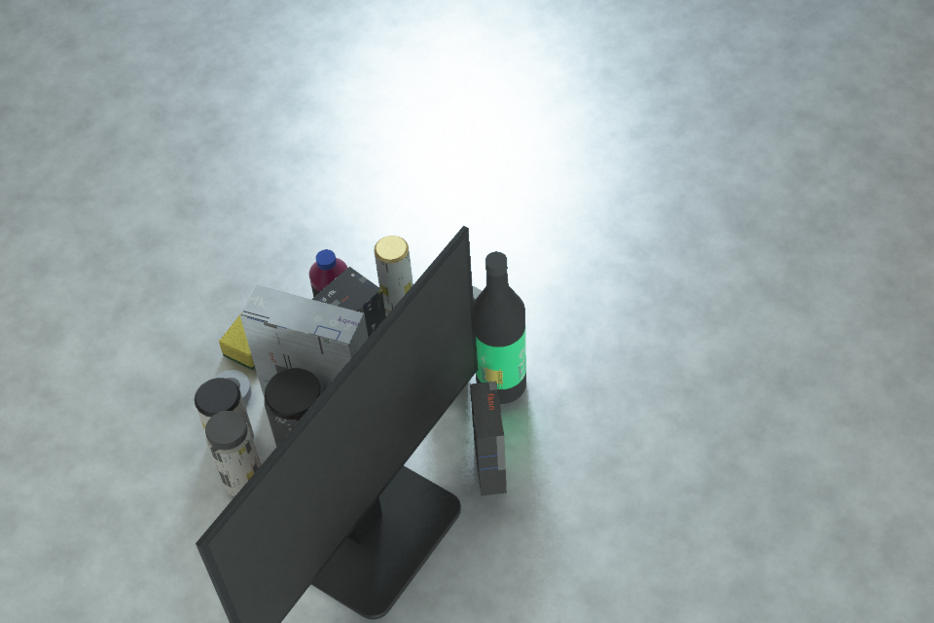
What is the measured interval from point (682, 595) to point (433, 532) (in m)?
0.354

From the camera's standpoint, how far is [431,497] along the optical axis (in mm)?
2039

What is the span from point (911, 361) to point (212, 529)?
1.122 metres

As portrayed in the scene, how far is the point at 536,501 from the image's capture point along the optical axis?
80.30 inches

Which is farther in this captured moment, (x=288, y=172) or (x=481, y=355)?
(x=288, y=172)

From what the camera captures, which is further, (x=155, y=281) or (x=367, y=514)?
(x=155, y=281)

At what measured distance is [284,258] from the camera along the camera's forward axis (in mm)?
2319

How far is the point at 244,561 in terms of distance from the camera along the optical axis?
65.88 inches

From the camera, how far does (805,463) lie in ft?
6.749

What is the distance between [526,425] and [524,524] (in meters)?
0.162

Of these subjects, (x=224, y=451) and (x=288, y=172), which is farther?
(x=288, y=172)

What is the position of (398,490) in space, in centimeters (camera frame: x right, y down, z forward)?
(-9.8, 25.6, 204.9)

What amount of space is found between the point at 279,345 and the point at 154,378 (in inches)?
11.43

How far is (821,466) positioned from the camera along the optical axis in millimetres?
2053

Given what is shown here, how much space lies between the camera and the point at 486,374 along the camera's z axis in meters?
2.083

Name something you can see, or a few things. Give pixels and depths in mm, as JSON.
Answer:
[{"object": "box", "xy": [488, 438], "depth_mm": 1922}, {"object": "monitor", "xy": [355, 467], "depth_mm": 1837}]

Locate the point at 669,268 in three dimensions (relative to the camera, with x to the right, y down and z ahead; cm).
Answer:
(32.2, -6.9, 227.4)

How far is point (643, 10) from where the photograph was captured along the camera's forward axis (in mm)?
2624
